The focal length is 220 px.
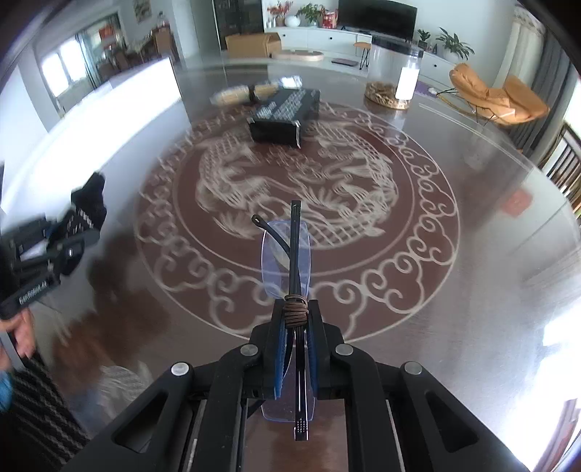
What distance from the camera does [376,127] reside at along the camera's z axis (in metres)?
0.256

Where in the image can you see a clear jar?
[409,80]

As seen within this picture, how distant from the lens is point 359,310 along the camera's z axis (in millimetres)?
150

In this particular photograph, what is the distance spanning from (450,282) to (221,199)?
0.723 feet

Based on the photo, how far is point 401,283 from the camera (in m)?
0.157

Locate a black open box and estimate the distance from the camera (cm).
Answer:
[283,116], 20.8 cm

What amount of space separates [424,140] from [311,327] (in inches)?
11.77

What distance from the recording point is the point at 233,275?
16.5 cm

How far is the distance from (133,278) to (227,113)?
0.872 feet

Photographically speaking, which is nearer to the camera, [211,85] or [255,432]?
[255,432]

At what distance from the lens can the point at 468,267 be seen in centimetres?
16.0

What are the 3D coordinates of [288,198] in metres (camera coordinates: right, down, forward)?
(-0.005, -0.045, 0.197)

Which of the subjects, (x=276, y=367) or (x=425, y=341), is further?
(x=425, y=341)

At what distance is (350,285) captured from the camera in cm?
15.9

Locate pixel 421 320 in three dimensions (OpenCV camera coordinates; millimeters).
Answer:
(96, 54, 143)

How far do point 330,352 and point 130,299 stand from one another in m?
0.176

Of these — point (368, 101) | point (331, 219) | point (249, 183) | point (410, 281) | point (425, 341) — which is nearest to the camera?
point (425, 341)

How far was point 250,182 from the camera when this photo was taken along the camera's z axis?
0.684 feet

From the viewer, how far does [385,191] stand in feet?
0.656
